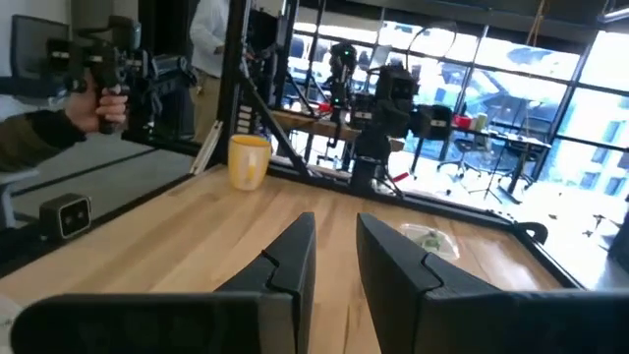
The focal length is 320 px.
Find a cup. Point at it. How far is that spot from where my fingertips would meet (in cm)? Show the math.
Where the fingertips would meet: at (344, 229), depth ≈ 10.9 cm
Cup: at (249, 160), depth ≈ 64.0 cm
Forward = object depth - fingertip depth = 64.0 - 10.9 = 53.1 cm
Right of the fingertips ≈ -13.7 cm
Down from the fingertips ≈ -4.7 cm
Total distance = √(forward² + right² + down²) = √(53.1² + (-13.7)² + (-4.7)²) = 55.0 cm
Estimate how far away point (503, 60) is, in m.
3.90
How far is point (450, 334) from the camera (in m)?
0.05
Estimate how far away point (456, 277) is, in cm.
6.6
